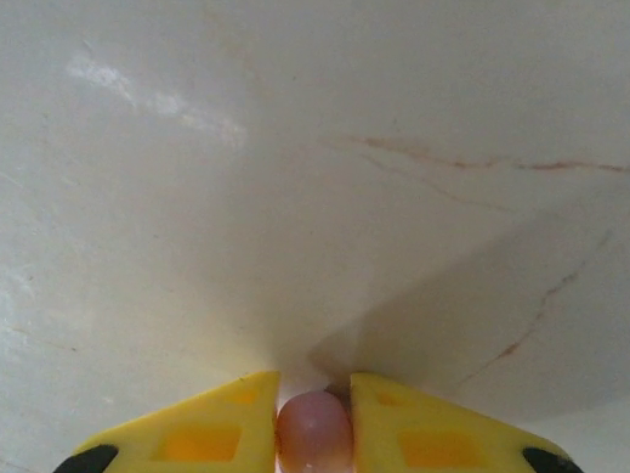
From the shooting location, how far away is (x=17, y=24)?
6.0 centimetres

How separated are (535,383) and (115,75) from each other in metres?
0.083

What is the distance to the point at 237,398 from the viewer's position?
79mm

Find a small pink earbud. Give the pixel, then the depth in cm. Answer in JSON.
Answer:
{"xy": [313, 440], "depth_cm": 8.3}

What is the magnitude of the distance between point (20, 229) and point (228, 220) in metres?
0.039

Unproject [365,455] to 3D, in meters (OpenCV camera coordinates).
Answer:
(0.007, 0.030, 0.067)

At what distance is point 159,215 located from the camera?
74mm

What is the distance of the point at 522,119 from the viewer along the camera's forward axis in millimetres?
57

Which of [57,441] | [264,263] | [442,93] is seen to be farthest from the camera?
[57,441]

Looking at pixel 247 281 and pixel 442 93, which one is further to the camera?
pixel 247 281

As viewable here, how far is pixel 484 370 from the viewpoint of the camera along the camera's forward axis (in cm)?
8.3

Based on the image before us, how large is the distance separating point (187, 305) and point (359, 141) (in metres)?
0.045

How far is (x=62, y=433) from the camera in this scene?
0.122 meters

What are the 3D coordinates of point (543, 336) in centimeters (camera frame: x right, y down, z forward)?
(3.7, 1.6, 7.7)

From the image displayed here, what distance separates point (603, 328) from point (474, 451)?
0.028 m

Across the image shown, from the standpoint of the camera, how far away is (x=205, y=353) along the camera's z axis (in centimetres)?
9.3

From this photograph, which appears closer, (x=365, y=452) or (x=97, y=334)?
(x=365, y=452)

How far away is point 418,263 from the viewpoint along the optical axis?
0.072 meters
